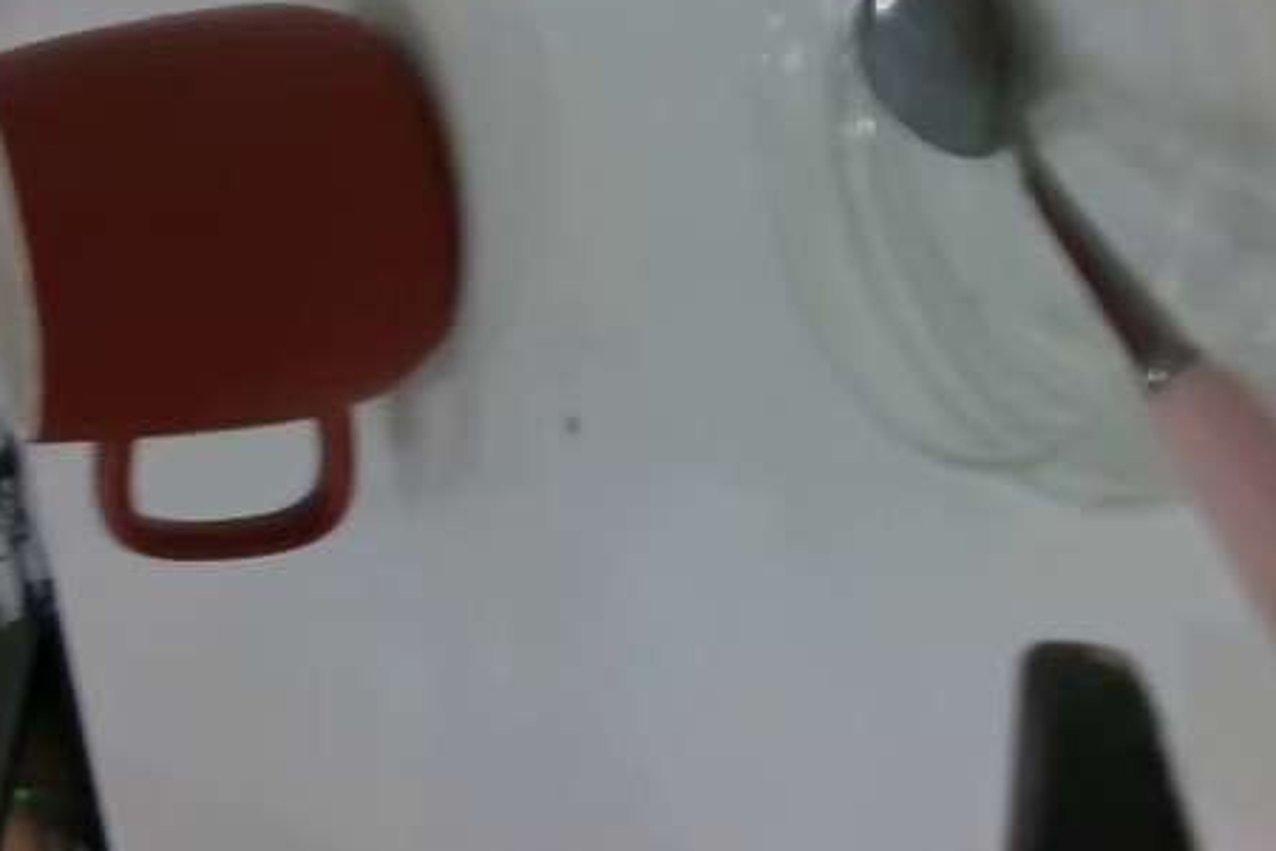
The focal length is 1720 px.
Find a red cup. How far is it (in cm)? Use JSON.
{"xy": [208, 202], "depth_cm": 33.9}
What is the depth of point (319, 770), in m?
0.53
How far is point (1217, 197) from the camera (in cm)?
19.1
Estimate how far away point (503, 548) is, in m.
0.38
